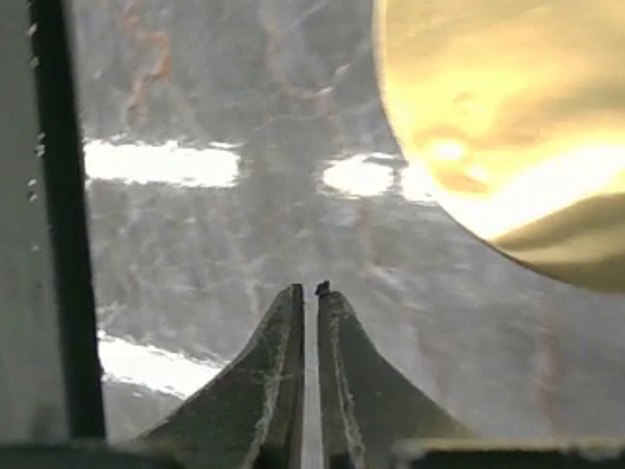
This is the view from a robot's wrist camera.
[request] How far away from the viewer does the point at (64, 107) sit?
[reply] roughly 27.6 centimetres
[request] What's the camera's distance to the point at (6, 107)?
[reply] roughly 28.8 centimetres
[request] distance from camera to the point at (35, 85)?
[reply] roughly 27.8 centimetres
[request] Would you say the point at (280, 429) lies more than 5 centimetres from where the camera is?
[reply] yes
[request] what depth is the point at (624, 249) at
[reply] roughly 11.1 centimetres
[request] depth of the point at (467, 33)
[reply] roughly 11.7 centimetres
